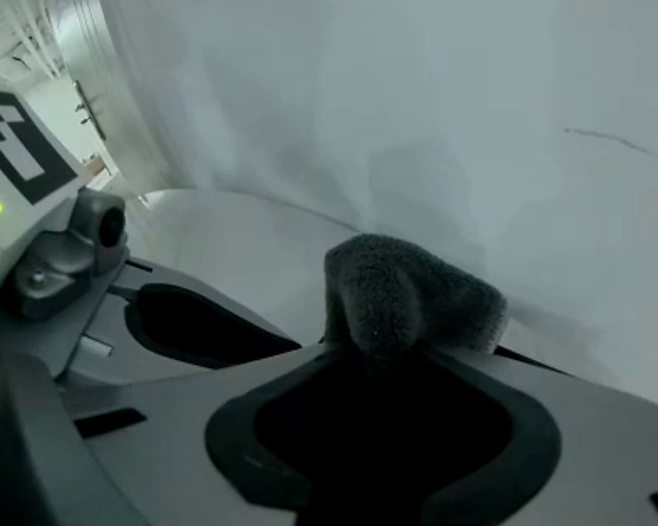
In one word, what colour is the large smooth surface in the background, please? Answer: White
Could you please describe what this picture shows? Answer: A robotic gripper with black-centred fingers is holding a dark grey, fuzzy cloth near a smooth, pale surface, with part of a black-and-white marker visible at the left.
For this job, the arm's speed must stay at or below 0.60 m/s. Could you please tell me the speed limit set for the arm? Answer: The arm's speed limit is 0.60 m/s.
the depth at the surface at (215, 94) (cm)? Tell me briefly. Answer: Depth: 30.0 cm.
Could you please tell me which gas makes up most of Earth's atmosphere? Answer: Nitrogen
